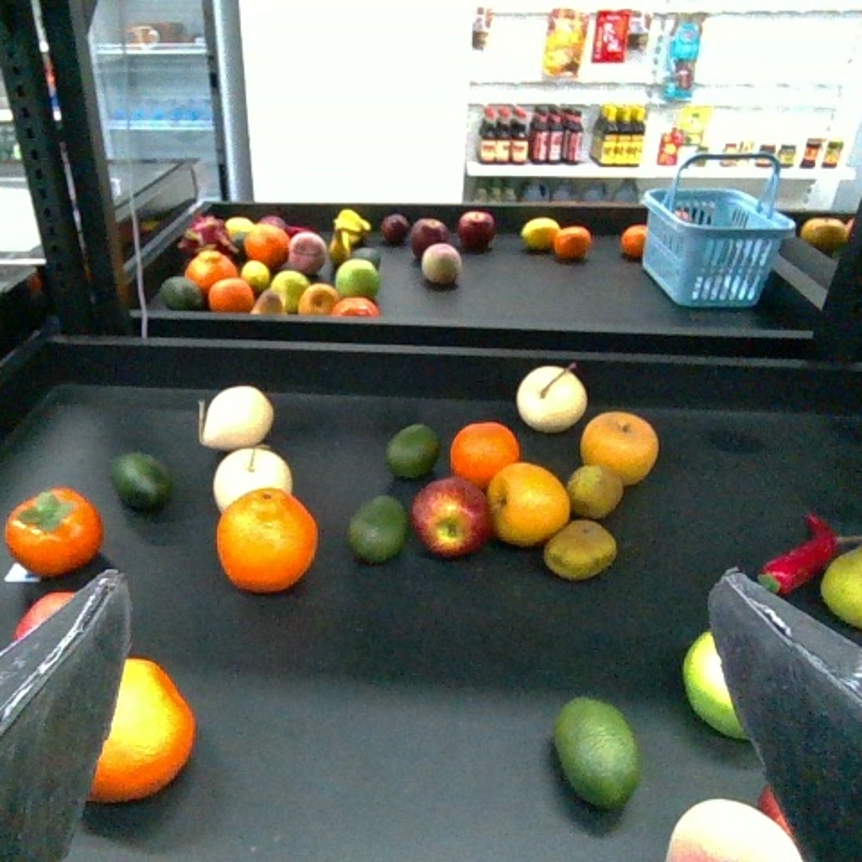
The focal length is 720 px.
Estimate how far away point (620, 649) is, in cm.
62.7
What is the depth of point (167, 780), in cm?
49.5
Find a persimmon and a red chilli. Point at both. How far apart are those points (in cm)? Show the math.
Persimmon: at (54, 528), depth ≈ 67.4 cm
Red chilli: at (801, 555), depth ≈ 69.5 cm
Gap in the image plane ≈ 72.2 cm
Depth gap = 69.5 − 67.4 = 2.1 cm
Total distance = √(gap in the image plane² + depth gap²) = √(72.2² + 2.1²) = 72.2 cm
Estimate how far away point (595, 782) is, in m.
0.48
